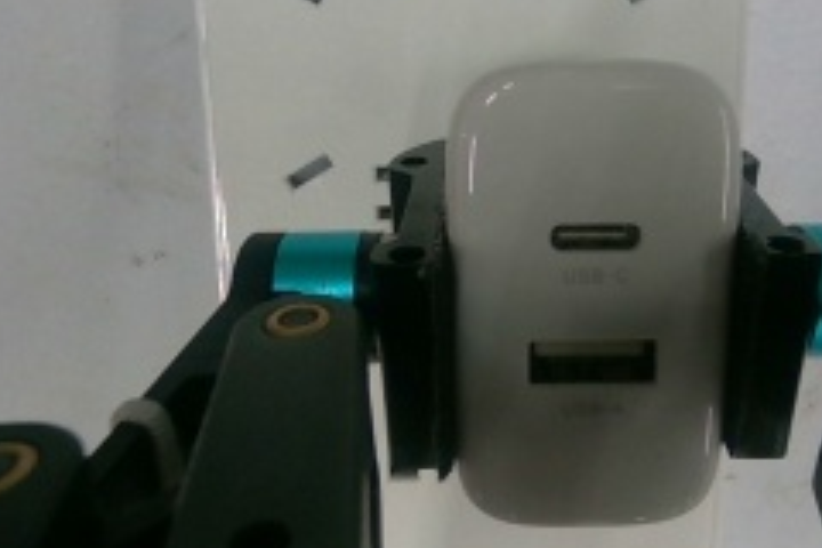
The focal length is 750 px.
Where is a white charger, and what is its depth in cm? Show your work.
Location: (590, 145)
Opposite edges: (592, 63), (592, 522)
Size in pixels = 522 - 63 = 459 px
True size ≈ 5.8 cm
Distance = focal length · true size / size in pixels = 750 · 5.8 / 459 = 9.5 cm
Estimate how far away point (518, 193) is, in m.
0.087
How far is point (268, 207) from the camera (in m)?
0.120
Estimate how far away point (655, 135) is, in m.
0.086
